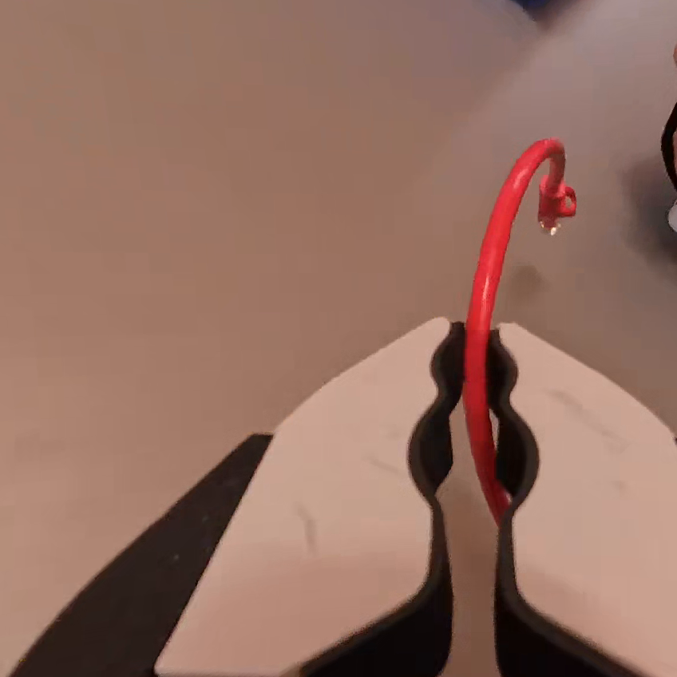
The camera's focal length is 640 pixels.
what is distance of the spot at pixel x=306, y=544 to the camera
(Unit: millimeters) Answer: 78 mm
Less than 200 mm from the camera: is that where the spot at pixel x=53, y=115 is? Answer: nope
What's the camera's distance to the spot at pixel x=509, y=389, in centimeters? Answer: 10.1 cm
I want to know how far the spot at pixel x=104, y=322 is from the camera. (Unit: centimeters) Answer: 24.8 cm
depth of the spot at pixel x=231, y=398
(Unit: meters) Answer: 0.247 m
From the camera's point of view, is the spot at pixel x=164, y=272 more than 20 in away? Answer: nope
